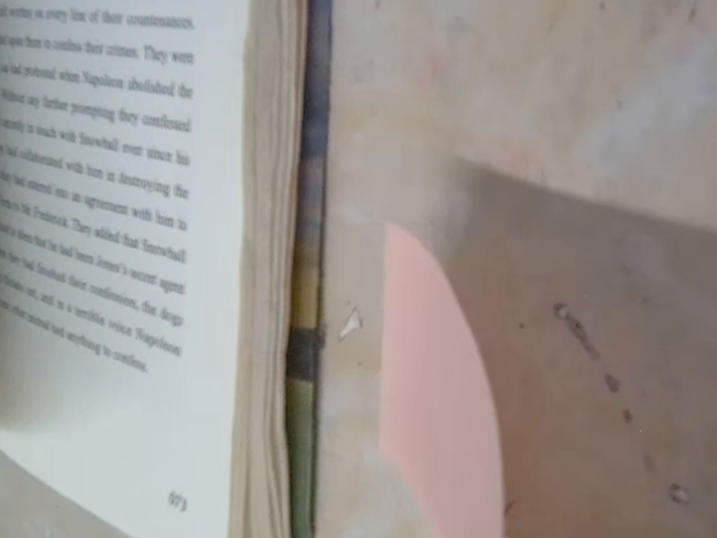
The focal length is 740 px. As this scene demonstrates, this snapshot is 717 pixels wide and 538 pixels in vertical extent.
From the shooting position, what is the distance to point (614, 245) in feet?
0.348

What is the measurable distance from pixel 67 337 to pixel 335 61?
0.098m

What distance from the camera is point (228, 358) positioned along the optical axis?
6.16 inches

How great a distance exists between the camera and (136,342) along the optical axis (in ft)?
0.576

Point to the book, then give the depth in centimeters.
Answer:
(112,27), 16.5 centimeters

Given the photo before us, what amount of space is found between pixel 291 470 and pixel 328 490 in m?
0.011

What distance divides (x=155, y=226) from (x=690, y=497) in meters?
0.116

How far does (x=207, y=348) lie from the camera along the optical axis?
0.524 feet

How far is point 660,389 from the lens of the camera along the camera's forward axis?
0.341ft

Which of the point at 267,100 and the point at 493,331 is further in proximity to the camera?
the point at 267,100

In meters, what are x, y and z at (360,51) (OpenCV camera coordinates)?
(0.001, -0.036, 0.135)

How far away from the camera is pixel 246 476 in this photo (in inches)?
6.41

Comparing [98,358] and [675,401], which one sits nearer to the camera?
[675,401]

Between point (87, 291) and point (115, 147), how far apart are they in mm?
34

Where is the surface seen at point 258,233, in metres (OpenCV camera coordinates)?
(-0.018, -0.006, 0.149)

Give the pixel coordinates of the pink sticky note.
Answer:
(437, 393)

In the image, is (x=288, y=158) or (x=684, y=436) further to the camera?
(x=288, y=158)

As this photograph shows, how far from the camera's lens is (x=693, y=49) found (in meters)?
0.094

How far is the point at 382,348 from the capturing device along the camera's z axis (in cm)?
14.1
